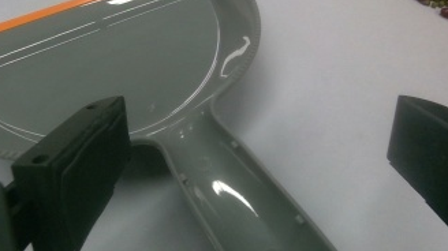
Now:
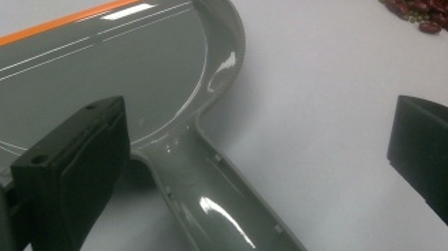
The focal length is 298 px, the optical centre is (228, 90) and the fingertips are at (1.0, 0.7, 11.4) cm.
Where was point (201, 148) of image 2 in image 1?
[217, 133]
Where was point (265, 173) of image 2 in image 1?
[283, 161]
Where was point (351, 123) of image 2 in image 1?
[369, 112]
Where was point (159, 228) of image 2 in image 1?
[174, 215]
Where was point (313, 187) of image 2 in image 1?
[331, 177]
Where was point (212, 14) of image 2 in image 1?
out of view
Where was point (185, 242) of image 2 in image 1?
[201, 229]
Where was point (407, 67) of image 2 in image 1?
[428, 54]
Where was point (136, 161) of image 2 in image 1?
[149, 147]
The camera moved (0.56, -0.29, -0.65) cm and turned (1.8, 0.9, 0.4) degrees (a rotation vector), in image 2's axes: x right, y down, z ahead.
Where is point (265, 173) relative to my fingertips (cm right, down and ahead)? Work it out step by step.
In image 1: (283, 161)
Lens distortion: small
Corrected for the turn = (283, 161) rotated by (-1.8, -0.9, -0.4) degrees = (279, 170)
Shift in x = 279 - 265 = 14 px
Pixels from centre = 279 - 228 = 51 px
Depth = (focal length * move right - pixels from centre * move ahead) / shift = (298 * 0.56 - 51 * (-0.65)) / 14 = (166.88 - (-33.15)) / 14 = 200.03 / 14 = 14.3 cm
Right of the camera = (x - centre x) * depth / focal length = (265 - 228) * 14.3 / 298 = 1.8 cm
Down from the camera = (y - centre y) * depth / focal length = (173 - 90) * 14.3 / 298 = 4.0 cm
Offset = (right, down, depth) - fingertips = (1.8, 4.0, 14.3) - (1.0, 0.7, 11.4) = (0.8, 3.3, 2.9) cm
Between the fingers? no
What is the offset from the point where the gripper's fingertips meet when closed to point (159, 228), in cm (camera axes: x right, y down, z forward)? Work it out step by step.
In image 1: (174, 215)
Lens distortion: small
Corrected for the turn = (174, 215) rotated by (-1.8, -0.9, -0.4) degrees = (169, 227)
Shift in x = 169 - 159 = 10 px
Pixels from centre = 169 - 228 = -59 px
Depth = (focal length * move right - pixels from centre * move ahead) / shift = (298 * 0.56 - (-59) * (-0.65)) / 10 = (166.88 - 38.35) / 10 = 128.53 / 10 = 12.9 cm
Right of the camera = (x - centre x) * depth / focal length = (159 - 228) * 12.9 / 298 = -3.0 cm
Down from the camera = (y - centre y) * depth / focal length = (228 - 90) * 12.9 / 298 = 6.0 cm
Offset = (right, down, depth) - fingertips = (-3.0, 6.0, 12.9) - (1.0, 0.7, 11.4) = (-4.0, 5.3, 1.5) cm
Between the fingers? no
